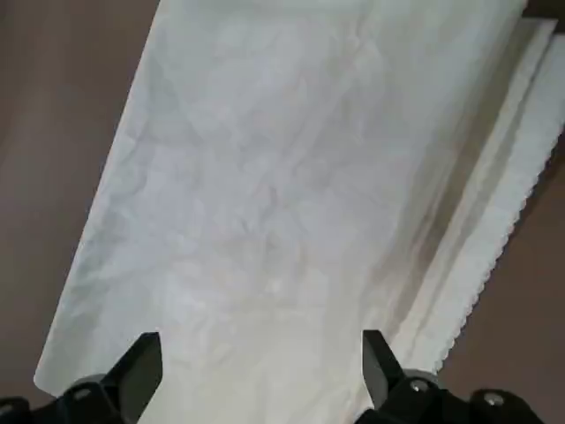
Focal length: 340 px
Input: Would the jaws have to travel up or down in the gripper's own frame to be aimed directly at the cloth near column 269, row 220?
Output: up
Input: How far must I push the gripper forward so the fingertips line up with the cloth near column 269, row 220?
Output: approx. 4.5 in
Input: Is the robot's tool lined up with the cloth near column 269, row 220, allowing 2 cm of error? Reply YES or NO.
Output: NO
